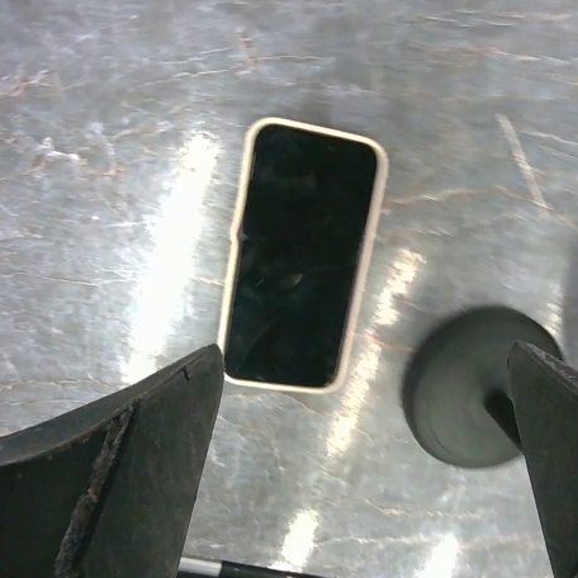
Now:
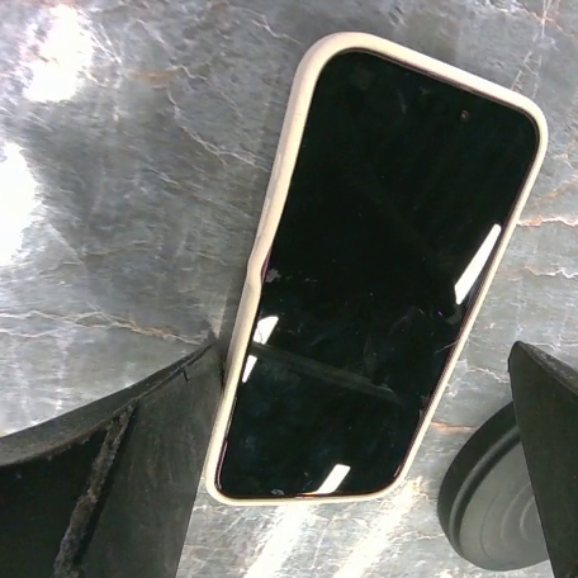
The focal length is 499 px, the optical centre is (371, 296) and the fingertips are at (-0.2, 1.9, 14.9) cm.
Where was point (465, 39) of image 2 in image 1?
[335, 110]
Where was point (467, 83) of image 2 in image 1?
[328, 133]
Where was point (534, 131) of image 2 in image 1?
[372, 151]
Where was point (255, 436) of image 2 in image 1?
[242, 336]
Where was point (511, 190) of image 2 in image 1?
[369, 187]
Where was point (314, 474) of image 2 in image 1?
[280, 367]
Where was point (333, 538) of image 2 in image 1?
[307, 422]
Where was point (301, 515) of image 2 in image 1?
[275, 399]
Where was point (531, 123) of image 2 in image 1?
[369, 147]
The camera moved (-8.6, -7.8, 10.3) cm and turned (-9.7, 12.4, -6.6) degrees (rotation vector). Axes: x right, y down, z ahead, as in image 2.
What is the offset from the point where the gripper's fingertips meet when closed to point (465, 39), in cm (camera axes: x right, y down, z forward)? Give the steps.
In image 1: (335, 110)
Lens distortion: small
With the camera's turn undone = (335, 110) rotated by (9.7, -12.4, 6.6) degrees = (245, -13)
Shift in x = 245 − 465 = -220 px
Pixels from centre = 245 − 371 = -126 px
Depth = (focal length × move right − pixels from centre × move ahead) ÷ shift = (499 × (-8.6) − (-126) × 10.3) ÷ (-220) = (-4291.4 − (-1297.8)) ÷ (-220) = -2993.6 ÷ (-220) = 13.6 cm
Right of the camera = (x − centre x) × depth ÷ focal length = (465 − 371) × 13.6 ÷ 499 = 2.6 cm
Down from the camera = (y − centre y) × depth ÷ focal length = (39 − 296) × 13.6 ÷ 499 = -7.0 cm
Offset = (right, down, depth) − fingertips = (2.6, -7.0, 13.6) − (-0.2, 1.9, 14.9) = (2.8, -8.9, -1.3) cm
Between the fingers? no
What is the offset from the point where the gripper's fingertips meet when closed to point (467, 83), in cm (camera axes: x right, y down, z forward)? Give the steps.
In image 1: (328, 133)
Lens distortion: small
With the camera's turn undone = (328, 133) rotated by (9.7, -12.4, 6.6) degrees = (235, 13)
Shift in x = 235 − 467 = -232 px
Pixels from centre = 235 − 371 = -136 px
Depth = (focal length × move right − pixels from centre × move ahead) ÷ shift = (499 × (-8.6) − (-136) × 10.3) ÷ (-232) = (-4291.4 − (-1400.8)) ÷ (-232) = -2890.6 ÷ (-232) = 12.5 cm
Right of the camera = (x − centre x) × depth ÷ focal length = (467 − 371) × 12.5 ÷ 499 = 2.4 cm
Down from the camera = (y − centre y) × depth ÷ focal length = (83 − 296) × 12.5 ÷ 499 = -5.3 cm
Offset = (right, down, depth) − fingertips = (2.4, -5.3, 12.5) − (-0.2, 1.9, 14.9) = (2.6, -7.2, -2.4) cm
Between the fingers? no
